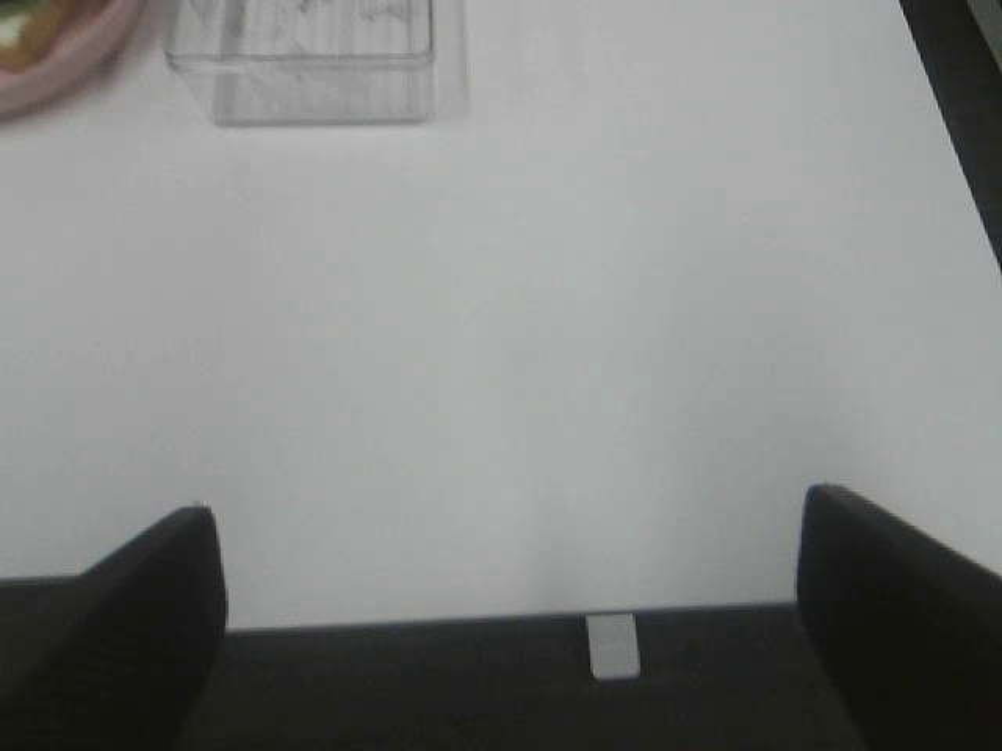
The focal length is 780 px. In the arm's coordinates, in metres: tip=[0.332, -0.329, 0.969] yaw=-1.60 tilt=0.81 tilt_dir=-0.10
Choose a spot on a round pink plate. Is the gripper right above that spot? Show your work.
Round pink plate: at (102, 24)
Spot straight below the gripper: (447, 659)
Error right in the picture ≈ -0.189 m
Error up in the picture ≈ 0.308 m
Picture right, in the arm's axes = (cos(yaw), sin(yaw)) = (cos(-1.60), sin(-1.60)) = (-0.029, -1.000)
Picture up, in the arm's axes = (-sin(yaw), cos(yaw)) = (1.000, -0.029)
Move = error right × picture right + error up × picture up = -0.189 × (-0.029, -1.000) + 0.308 × (1.000, -0.029) = (0.313, 0.180) m
Target = tip + move = (0.332, -0.329) + (0.313, 0.180) = (0.645, -0.149) m
Length of the move = √(0.313² + 0.180²) = 0.361 m
Lined up (within 0.02 m)? 0.361 ≥ 0.02, so no
